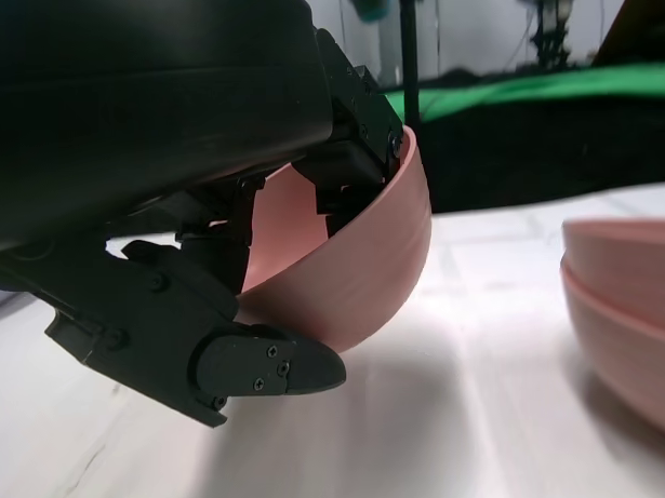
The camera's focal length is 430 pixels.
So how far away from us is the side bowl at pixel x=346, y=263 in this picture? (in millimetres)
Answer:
124 mm.
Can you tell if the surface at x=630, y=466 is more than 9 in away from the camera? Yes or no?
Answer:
No.
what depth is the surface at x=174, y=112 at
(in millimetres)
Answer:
66 mm.
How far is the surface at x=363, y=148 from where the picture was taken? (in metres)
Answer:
0.120 m.
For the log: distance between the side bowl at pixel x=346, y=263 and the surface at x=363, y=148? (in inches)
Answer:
1.3 in.
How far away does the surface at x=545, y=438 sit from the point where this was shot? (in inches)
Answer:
6.6 in.
